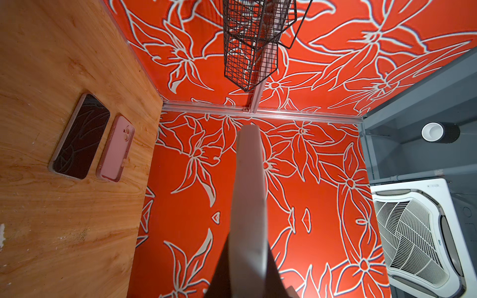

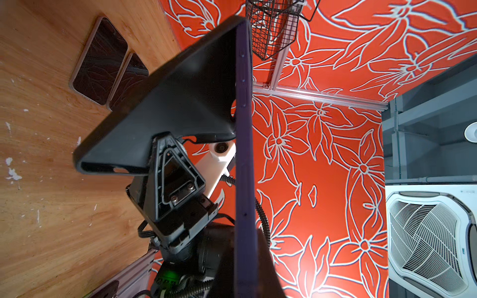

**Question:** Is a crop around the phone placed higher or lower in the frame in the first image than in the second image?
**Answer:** lower

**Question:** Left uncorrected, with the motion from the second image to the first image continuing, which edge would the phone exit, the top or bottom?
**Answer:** bottom

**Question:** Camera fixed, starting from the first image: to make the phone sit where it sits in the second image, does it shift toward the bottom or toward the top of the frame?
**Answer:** toward the top

